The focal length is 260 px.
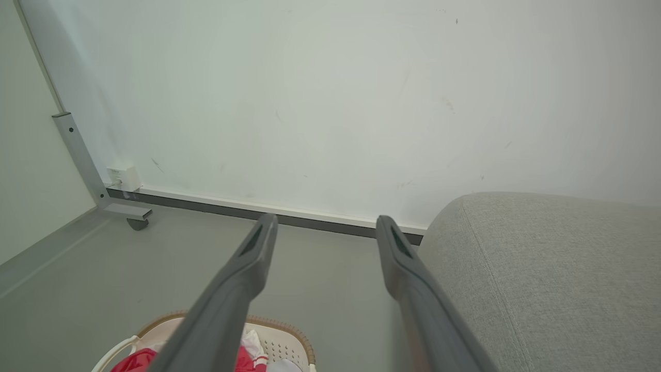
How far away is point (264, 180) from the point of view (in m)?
0.82

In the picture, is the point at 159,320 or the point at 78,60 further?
the point at 78,60

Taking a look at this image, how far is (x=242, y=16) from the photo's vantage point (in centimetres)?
58.2

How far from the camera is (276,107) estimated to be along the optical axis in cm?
68.1

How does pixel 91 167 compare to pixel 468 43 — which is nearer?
pixel 468 43

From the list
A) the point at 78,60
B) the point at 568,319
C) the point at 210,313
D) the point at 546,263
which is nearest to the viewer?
the point at 210,313

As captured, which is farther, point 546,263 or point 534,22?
point 534,22

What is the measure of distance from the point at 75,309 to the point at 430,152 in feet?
3.20

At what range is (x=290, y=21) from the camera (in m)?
0.57

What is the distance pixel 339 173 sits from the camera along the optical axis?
744mm

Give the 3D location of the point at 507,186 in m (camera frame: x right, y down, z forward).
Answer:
(0.469, -0.049, 0.656)

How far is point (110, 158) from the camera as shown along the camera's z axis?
2.991 ft

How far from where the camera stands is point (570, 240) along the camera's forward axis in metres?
0.29

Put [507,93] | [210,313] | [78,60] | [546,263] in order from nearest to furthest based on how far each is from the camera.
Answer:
[210,313] → [546,263] → [507,93] → [78,60]

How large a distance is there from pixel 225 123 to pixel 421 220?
2.129 feet

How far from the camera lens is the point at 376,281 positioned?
694 millimetres

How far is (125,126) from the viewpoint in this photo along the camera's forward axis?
82.0cm

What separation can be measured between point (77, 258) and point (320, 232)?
0.75 m

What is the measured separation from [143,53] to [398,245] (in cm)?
90.7

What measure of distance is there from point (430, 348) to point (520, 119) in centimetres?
69.3

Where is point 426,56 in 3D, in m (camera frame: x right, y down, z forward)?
(0.212, -0.325, 0.546)

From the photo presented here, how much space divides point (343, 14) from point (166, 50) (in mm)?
484

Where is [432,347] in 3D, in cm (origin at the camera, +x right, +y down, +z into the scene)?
(2.5, 3.5, 6.0)
